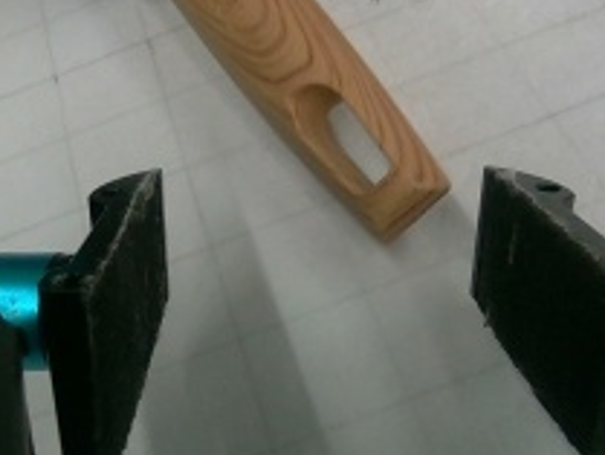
what is distance of the handle seen at (253, 7) to the camera

Around 4.7 inches

depth from camera for the spot at (259, 15)

Around 4.6 inches

I'd like to know the distance between the handle seen at (253, 7) and the spot at (169, 181).

Around 1.6 inches

In the actual world, the spot at (522, 241) is how far from the spot at (314, 276)?

Around 1.7 inches

Tell me the distance from the camera to the spot at (531, 441).

Around 4.0 inches

i need the depth for the spot at (314, 7)

Around 4.6 inches

Which one's nearer, the spot at (522, 241) or the spot at (314, 276)?

The spot at (522, 241)

Camera distance of the spot at (557, 62)?

Around 5.1 inches

